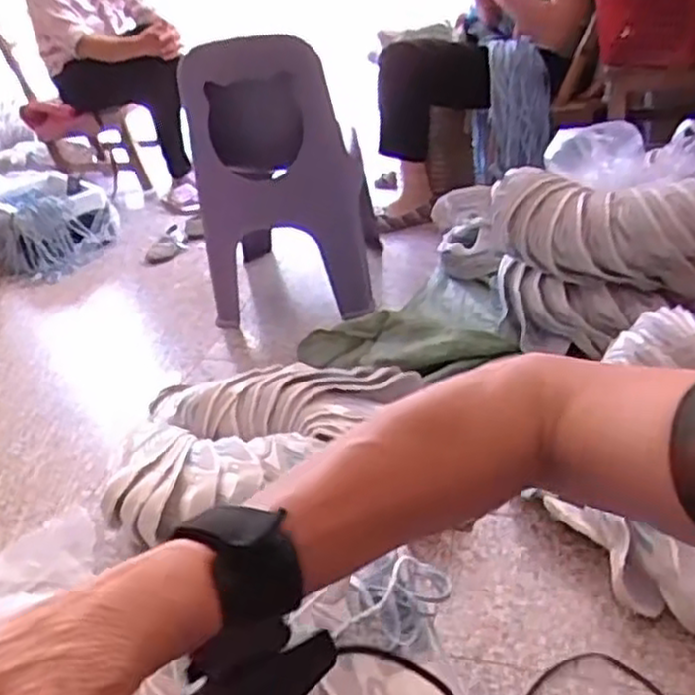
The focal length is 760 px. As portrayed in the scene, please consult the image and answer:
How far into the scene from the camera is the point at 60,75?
2.211 m

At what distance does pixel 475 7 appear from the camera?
1865 millimetres

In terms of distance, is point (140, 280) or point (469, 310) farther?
point (140, 280)

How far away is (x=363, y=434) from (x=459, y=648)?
0.655m

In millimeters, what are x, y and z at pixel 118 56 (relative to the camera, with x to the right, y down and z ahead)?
(-650, -827, 2137)

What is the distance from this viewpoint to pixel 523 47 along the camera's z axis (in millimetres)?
1860

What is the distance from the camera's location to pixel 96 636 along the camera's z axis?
246 millimetres

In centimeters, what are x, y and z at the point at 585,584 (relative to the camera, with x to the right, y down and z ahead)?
(31.6, 31.5, 101.2)

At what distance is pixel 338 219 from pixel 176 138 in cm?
98.0

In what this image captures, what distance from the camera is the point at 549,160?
134.6cm

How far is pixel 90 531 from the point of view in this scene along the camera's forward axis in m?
1.134

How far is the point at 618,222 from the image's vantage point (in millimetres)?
1282

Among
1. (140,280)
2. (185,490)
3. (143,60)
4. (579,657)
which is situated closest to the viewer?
(579,657)

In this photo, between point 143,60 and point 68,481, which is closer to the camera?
point 68,481

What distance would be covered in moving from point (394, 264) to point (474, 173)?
53.1 centimetres

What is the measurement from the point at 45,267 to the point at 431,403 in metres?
1.884

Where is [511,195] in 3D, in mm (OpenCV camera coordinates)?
(290, -269, 1347)

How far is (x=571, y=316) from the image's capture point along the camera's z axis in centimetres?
132.5

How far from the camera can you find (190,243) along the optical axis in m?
2.004

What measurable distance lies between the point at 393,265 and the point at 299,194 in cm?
36.8

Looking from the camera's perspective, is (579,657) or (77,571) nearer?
(579,657)

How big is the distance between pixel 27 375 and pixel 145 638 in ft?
4.639

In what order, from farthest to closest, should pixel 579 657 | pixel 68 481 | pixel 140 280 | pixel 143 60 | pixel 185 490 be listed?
pixel 143 60 > pixel 140 280 > pixel 68 481 > pixel 185 490 > pixel 579 657
